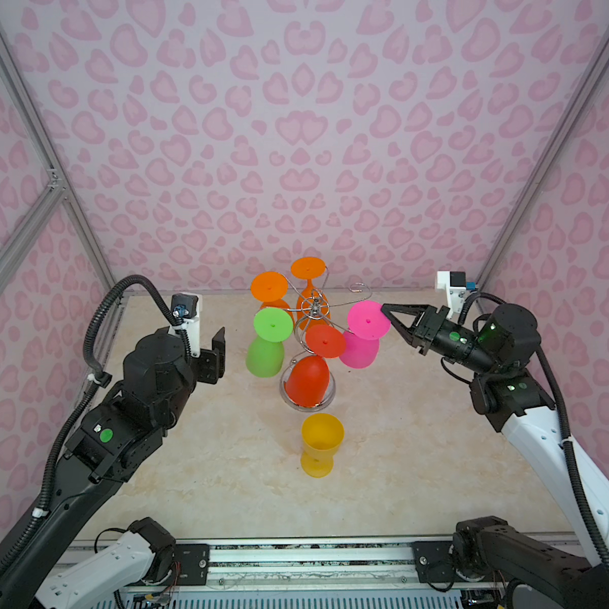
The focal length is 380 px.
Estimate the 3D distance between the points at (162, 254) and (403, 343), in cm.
76.2
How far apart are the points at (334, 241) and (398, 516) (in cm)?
73.3
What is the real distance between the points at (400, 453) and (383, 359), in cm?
27.1
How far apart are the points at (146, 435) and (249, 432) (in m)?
0.508
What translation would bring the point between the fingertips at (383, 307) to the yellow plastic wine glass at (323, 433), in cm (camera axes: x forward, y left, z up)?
9.5, 9.5, -25.0
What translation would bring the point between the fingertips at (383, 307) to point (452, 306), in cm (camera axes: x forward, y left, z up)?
-5.4, -9.7, 0.0
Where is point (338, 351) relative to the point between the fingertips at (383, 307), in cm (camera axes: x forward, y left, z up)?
-1.1, 8.1, -7.7
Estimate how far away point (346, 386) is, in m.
1.016
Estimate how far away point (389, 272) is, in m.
1.217
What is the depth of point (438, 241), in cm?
112.6
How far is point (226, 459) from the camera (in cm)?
88.7
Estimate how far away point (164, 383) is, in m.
0.453
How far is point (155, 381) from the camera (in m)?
0.444
